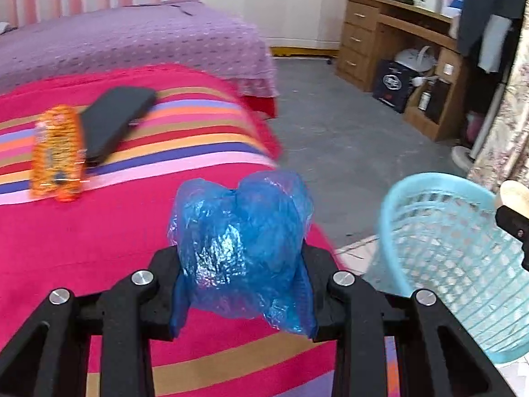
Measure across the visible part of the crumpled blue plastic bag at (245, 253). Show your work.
Physical size ≈ 4.1 cm
Endpoints: (178, 255), (302, 253)
Size in pixels = √((302 − 178)² + (255 − 253)²) = 124 px
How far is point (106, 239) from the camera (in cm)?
18.6
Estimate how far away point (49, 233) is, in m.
0.18
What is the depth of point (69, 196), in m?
0.21
